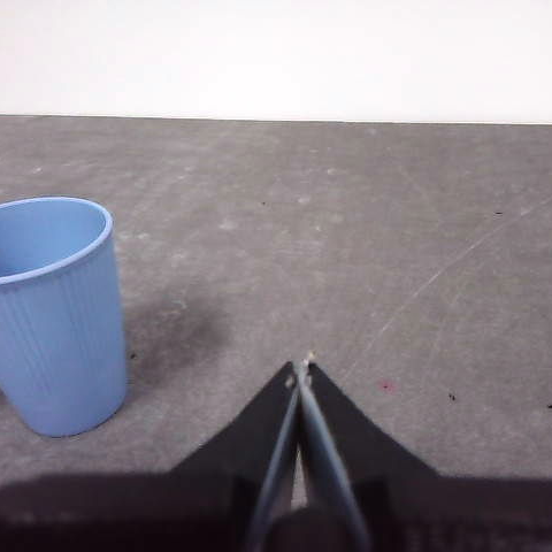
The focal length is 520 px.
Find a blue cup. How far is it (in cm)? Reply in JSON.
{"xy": [54, 353], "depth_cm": 24.0}
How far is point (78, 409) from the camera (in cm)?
26.6
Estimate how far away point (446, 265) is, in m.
0.40
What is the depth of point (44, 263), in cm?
28.6
